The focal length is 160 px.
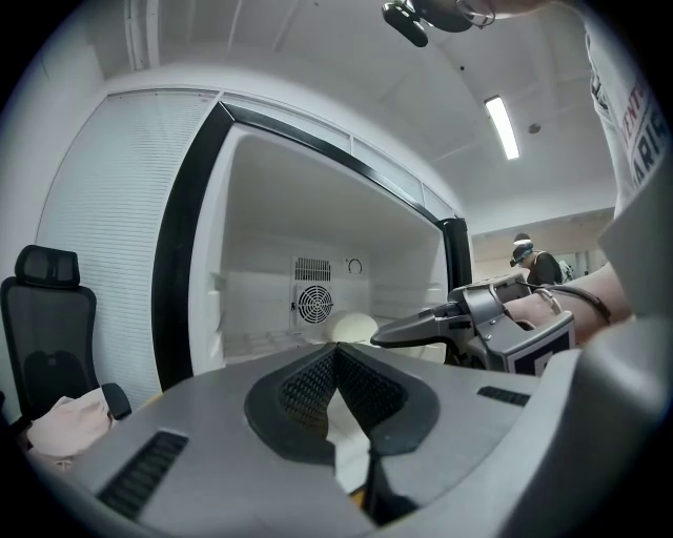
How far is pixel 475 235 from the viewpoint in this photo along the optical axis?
2678mm

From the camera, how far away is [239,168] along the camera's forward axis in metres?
0.103

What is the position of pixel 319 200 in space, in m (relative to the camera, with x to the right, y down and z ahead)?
(-0.020, -0.078, 0.176)

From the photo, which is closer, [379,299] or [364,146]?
[379,299]

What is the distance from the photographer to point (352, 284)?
0.392 meters

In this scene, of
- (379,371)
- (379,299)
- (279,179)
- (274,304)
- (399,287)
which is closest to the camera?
(379,371)

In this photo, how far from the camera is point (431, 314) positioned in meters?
0.146

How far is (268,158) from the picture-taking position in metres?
0.107

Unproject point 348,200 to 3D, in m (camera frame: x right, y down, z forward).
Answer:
(0.014, -0.079, 0.179)

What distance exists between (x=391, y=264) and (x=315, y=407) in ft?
1.121

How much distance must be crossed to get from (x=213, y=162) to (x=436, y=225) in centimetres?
33.5

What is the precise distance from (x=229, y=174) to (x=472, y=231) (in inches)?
155.58

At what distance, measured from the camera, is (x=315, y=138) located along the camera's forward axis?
0.384 ft

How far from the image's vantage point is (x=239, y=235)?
9.40 inches

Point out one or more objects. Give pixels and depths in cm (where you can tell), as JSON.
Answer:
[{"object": "plate", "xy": [357, 328], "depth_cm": 19.8}, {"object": "person", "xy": [523, 252]}]

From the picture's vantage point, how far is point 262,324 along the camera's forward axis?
0.255m

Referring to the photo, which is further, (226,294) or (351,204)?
(226,294)

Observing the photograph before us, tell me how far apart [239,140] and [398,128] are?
8.285ft
